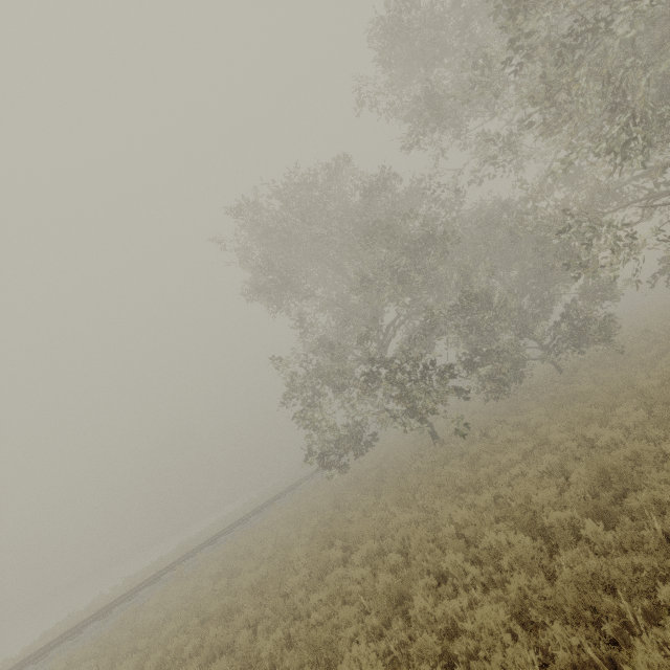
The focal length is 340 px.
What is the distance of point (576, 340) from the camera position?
15703 millimetres

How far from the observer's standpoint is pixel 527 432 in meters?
12.2

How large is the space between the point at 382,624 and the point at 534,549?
3.13 meters

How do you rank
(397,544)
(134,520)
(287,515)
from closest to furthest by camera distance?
(397,544) → (287,515) → (134,520)

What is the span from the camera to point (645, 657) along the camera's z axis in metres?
3.16

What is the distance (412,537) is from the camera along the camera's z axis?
26.9ft

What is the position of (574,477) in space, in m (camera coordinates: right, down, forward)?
(5.30, 3.17, 7.43)

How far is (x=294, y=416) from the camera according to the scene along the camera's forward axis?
1675 cm

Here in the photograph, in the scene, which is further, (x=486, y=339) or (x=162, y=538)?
(x=162, y=538)

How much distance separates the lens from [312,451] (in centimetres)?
1805

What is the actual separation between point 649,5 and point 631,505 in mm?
8918

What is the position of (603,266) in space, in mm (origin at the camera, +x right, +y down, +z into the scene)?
(7477, -1909, 9328)

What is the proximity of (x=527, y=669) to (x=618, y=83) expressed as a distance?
37.5 ft

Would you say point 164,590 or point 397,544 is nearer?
point 397,544

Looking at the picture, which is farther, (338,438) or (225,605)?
(338,438)

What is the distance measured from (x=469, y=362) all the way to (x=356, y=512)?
9205mm

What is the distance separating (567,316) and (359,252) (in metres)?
10.4

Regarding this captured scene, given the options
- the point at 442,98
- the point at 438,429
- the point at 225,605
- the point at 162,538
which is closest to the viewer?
the point at 225,605

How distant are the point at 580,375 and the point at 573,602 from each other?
16.1 meters

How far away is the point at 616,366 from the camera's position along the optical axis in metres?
15.1

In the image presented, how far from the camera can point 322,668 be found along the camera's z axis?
5.59 m

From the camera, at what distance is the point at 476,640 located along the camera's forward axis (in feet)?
15.8
